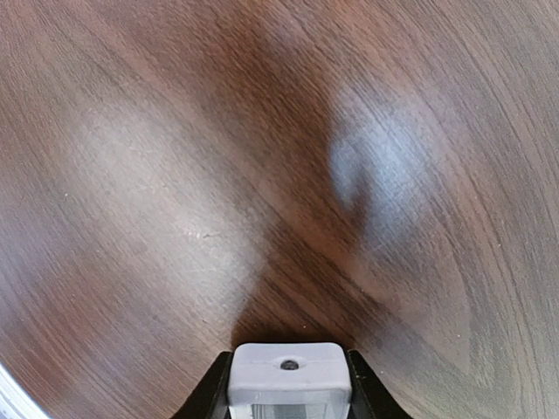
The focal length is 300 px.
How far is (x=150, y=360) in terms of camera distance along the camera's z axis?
0.103 metres

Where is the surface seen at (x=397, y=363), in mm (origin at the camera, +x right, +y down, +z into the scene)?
(42, 57, 92)

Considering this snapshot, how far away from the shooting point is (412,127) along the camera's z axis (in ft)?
0.242

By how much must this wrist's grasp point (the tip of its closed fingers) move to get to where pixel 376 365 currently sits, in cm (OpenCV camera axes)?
(3.2, 0.2, 0.1)

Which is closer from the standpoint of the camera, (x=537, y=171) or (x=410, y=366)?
(x=537, y=171)

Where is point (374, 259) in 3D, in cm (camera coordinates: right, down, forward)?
(2.7, 1.5, 8.4)

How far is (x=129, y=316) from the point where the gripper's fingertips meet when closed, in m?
0.063

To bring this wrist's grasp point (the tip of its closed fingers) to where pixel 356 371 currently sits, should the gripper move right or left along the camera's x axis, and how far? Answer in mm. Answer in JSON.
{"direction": "right", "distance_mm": 20}

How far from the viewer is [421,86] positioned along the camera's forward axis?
71mm

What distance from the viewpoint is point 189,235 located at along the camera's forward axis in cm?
8.7

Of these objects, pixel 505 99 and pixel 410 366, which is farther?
pixel 410 366

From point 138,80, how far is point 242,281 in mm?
70

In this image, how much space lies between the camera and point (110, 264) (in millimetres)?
94

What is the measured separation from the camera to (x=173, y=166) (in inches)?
3.26

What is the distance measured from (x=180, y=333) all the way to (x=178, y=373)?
0.075 ft

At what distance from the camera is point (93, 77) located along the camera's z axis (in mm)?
78

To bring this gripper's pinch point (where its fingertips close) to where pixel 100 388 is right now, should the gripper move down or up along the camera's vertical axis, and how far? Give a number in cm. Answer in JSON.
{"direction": "down", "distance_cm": 4.0}

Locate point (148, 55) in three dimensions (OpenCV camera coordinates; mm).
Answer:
(-41, -46, 75)

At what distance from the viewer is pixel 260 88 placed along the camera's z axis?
7.5 centimetres

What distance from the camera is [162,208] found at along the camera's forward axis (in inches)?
3.39

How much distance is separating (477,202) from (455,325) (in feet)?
0.146

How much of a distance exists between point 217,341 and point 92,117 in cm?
8.9

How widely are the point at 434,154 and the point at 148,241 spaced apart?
0.091 meters
